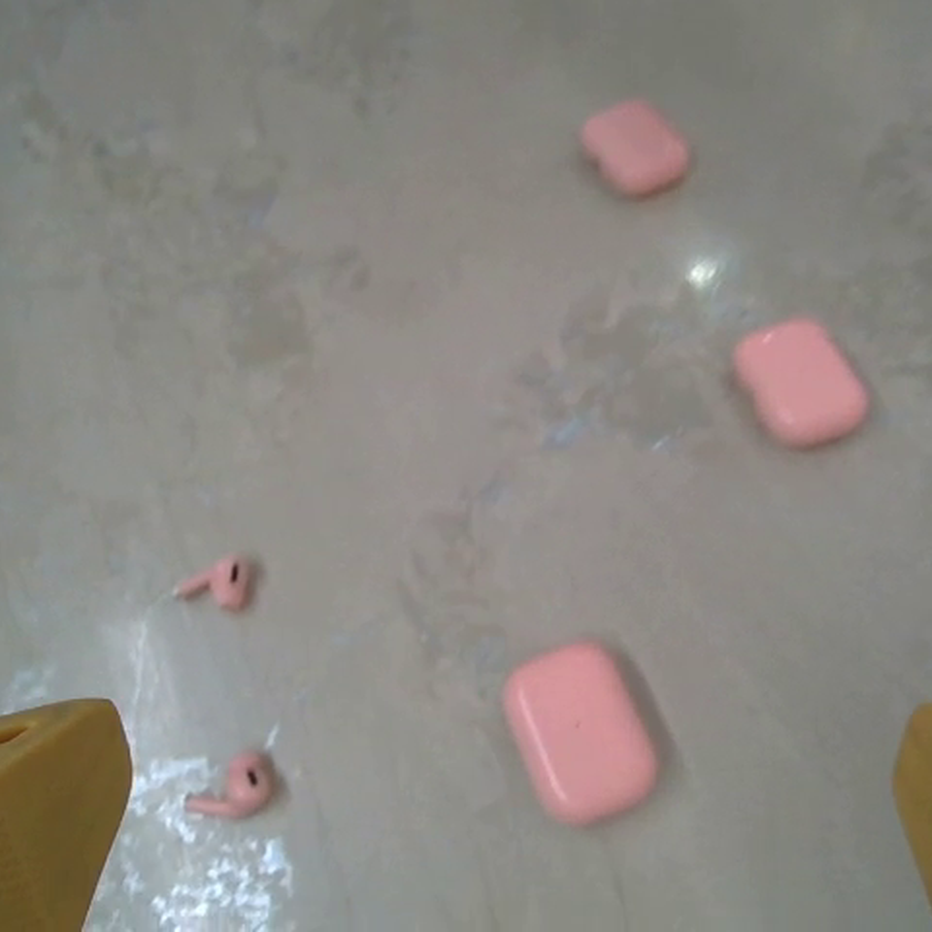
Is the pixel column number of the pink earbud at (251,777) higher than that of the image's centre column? No.
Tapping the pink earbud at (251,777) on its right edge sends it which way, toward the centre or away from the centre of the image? Away from the centre.
